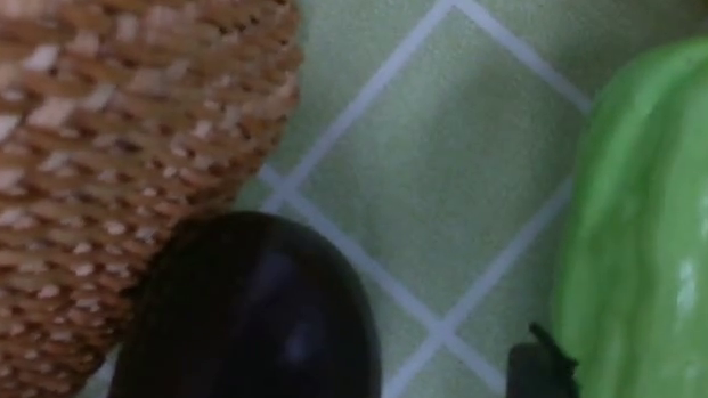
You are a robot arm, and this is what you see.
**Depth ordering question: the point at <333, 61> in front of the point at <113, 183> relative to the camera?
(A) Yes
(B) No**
(B) No

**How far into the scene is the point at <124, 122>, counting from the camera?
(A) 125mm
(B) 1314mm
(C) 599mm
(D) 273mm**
(A) 125mm

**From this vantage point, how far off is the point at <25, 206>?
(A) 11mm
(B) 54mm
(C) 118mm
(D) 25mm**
(C) 118mm

